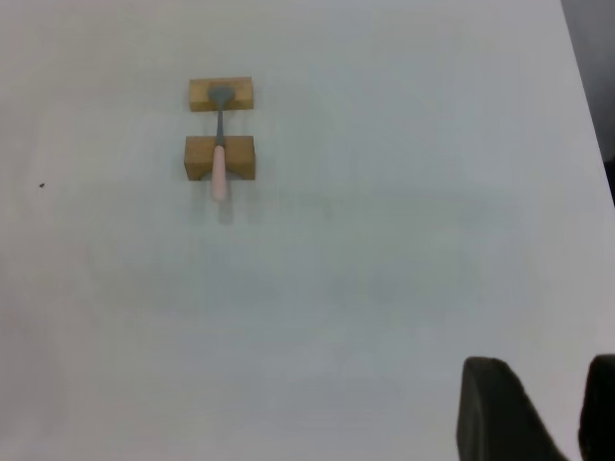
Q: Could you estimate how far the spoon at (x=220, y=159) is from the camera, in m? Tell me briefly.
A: Estimated at 0.529 meters.
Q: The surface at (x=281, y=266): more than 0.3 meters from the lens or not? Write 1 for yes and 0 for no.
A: 1
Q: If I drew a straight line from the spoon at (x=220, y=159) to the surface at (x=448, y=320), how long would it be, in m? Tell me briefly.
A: ~0.236 meters
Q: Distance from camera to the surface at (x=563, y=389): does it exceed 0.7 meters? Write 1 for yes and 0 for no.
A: 0
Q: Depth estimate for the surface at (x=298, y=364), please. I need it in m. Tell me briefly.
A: The surface at (x=298, y=364) sits about 0.472 meters away.
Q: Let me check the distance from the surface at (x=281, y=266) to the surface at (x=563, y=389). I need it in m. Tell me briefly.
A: roughly 0.240 meters
